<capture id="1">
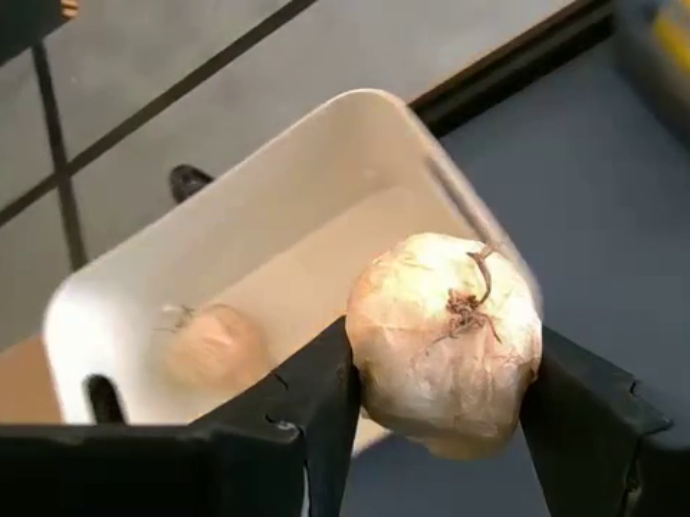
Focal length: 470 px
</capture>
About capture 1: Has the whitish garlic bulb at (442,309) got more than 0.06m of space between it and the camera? Yes.
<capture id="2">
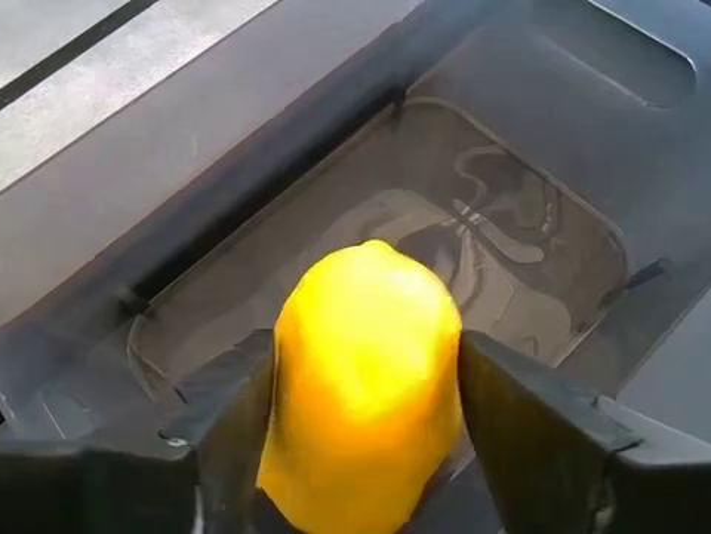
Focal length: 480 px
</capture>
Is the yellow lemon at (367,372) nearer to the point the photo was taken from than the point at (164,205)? Yes.
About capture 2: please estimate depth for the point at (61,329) 0.164m.
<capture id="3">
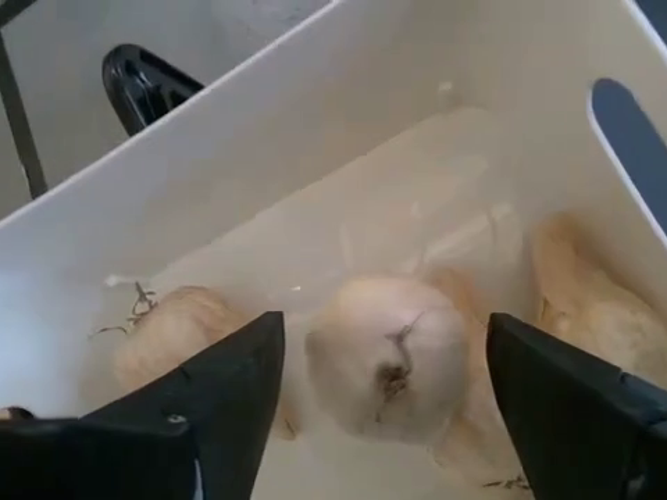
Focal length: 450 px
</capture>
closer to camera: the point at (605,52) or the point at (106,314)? The point at (605,52).
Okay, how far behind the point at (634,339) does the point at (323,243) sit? 0.063m.
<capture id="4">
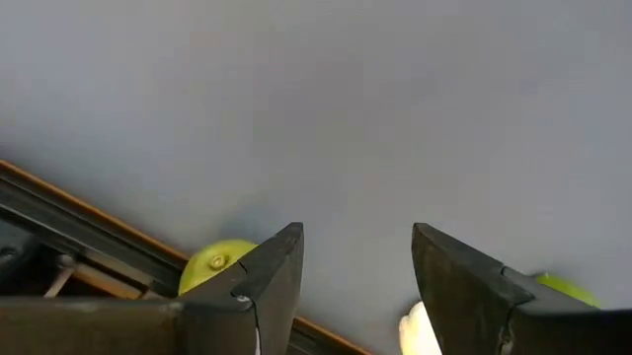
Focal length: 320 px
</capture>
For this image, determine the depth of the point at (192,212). 0.174m.
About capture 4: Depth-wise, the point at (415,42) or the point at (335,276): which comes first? The point at (415,42).
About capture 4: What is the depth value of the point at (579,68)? 0.136m.
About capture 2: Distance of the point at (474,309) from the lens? 0.186m.
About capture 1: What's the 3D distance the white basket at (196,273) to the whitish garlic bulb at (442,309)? 0.195m.
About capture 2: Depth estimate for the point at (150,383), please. 0.173m.
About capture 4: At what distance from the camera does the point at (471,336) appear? 0.068m.
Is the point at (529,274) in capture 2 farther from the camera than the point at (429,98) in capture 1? No.
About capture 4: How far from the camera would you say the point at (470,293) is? 0.067m.
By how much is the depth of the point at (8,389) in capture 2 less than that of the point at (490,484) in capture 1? 0.064m.
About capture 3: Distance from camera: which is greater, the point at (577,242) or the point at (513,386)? The point at (577,242).
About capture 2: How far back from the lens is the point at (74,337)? 0.169m.
